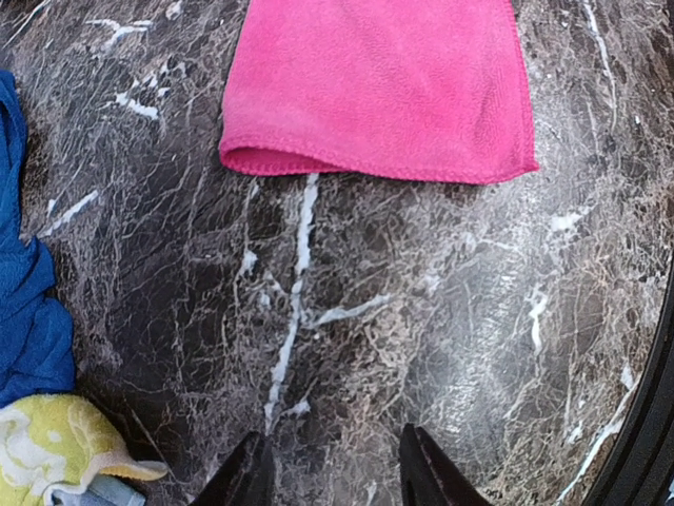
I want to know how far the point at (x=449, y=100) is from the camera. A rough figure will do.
152 millimetres

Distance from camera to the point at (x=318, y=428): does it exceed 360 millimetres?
no

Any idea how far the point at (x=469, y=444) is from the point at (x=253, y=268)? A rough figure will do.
132 millimetres

